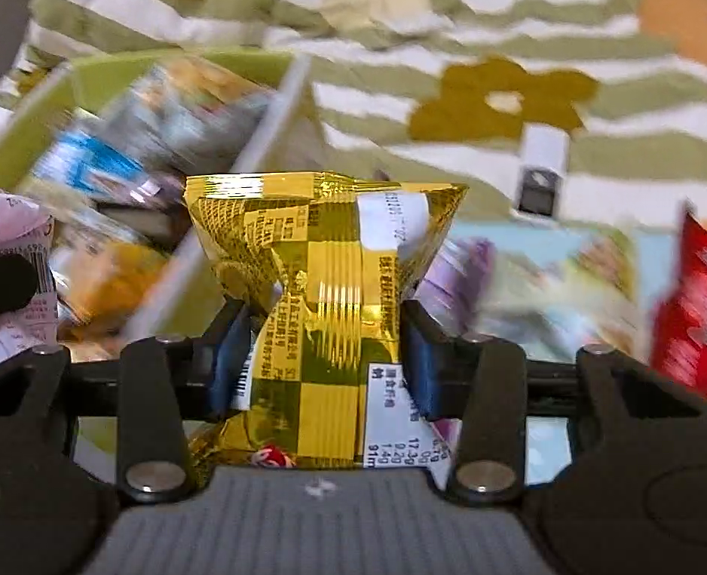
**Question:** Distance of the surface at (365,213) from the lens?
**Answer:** 128mm

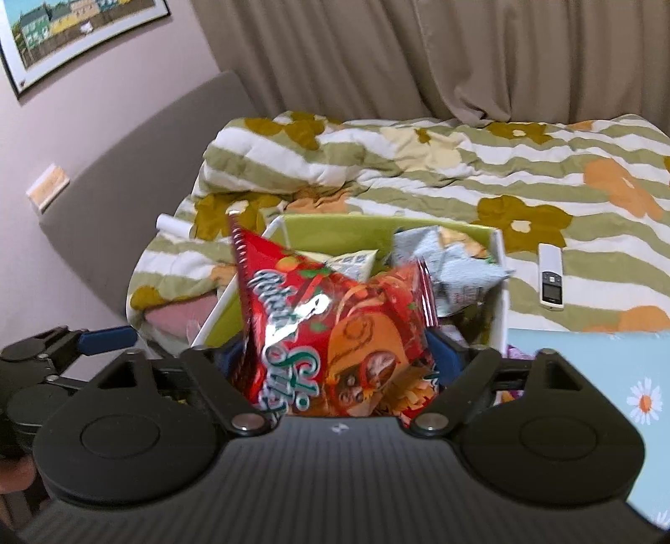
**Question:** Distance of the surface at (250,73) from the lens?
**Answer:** 1254mm

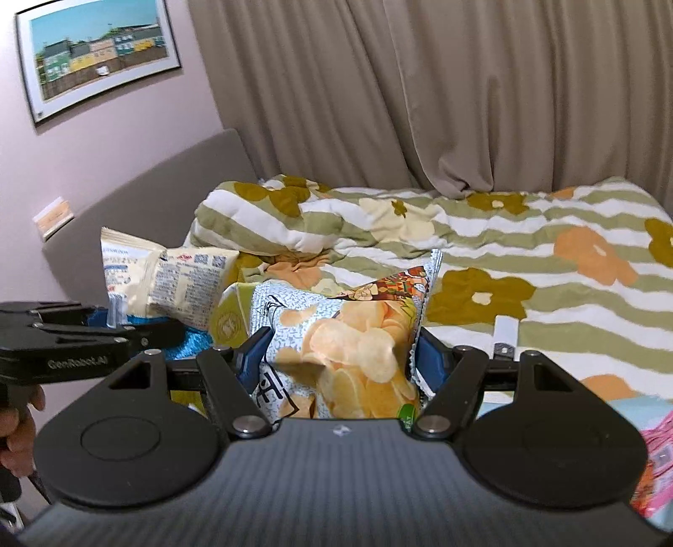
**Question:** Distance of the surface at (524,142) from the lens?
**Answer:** 1003mm

